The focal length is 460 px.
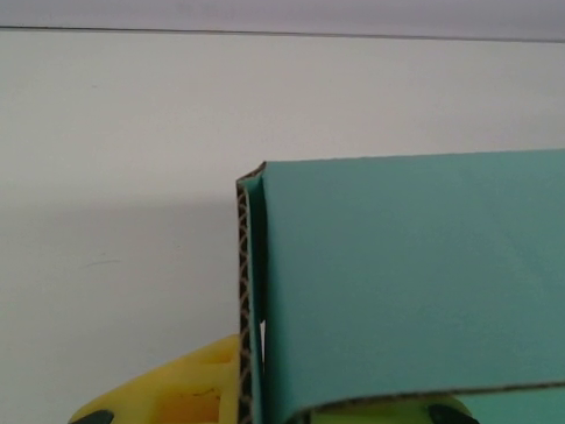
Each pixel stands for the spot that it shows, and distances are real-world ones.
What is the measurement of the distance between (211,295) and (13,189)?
14.9 centimetres

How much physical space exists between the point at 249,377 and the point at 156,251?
21.5 cm

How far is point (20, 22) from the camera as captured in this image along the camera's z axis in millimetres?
429

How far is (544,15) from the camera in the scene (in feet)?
1.804

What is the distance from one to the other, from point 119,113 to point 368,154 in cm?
20.2

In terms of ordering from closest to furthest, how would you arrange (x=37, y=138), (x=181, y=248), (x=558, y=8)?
(x=181, y=248) < (x=37, y=138) < (x=558, y=8)

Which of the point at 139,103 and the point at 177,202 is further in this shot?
the point at 139,103

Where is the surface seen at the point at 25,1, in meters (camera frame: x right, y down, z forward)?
(-0.253, -0.207, 0.422)

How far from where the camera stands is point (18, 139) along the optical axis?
314 mm

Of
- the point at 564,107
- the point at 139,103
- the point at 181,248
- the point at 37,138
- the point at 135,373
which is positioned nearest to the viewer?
the point at 135,373

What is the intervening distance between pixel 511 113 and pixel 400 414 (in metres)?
0.455

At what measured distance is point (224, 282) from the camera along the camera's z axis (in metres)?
0.269

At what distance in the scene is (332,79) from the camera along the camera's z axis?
43.7 centimetres

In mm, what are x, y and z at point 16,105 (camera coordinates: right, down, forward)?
(-206, -82, 337)

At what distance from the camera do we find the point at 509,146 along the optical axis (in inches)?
16.26

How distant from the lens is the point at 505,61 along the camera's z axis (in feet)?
1.721

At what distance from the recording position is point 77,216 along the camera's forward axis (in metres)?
0.280

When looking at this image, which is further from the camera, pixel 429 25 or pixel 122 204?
pixel 429 25

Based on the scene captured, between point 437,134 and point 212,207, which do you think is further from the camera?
point 437,134

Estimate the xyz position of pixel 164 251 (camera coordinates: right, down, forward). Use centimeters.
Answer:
(-7.2, 2.4, 27.6)

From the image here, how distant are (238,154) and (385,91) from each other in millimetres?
177

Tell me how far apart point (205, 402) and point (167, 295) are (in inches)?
7.57

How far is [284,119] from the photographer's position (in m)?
0.382
